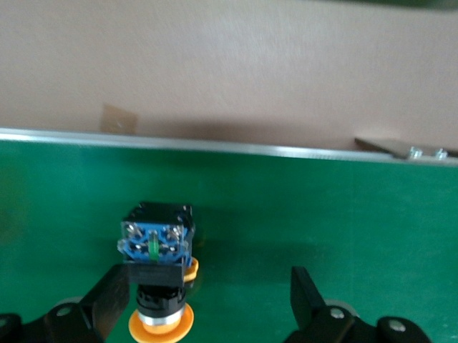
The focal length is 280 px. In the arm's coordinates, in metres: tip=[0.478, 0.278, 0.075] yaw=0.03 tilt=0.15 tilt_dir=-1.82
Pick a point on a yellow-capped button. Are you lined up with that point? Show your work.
Yellow-capped button: pixel (156, 282)
Spot straight below the gripper: (214, 262)
Error right in the image ≈ -0.029 m
Error up in the image ≈ 0.004 m
Image right, in the arm's axes = (cos(yaw), sin(yaw)) = (cos(0.03), sin(0.03)) = (1.000, 0.030)
Image up, in the arm's axes = (-sin(yaw), cos(yaw)) = (-0.030, 1.000)
Move = error right × image right + error up × image up = -0.029 × (1.000, 0.030) + 0.004 × (-0.030, 1.000) = (-0.029, 0.003) m
New position = tip + move = (0.478, 0.278) + (-0.029, 0.003) = (0.449, 0.281) m
Distance to move = √((-0.029)² + 0.003²) = 0.029 m
Lined up (within 0.02 m)? 0.029 ≥ 0.02, so no
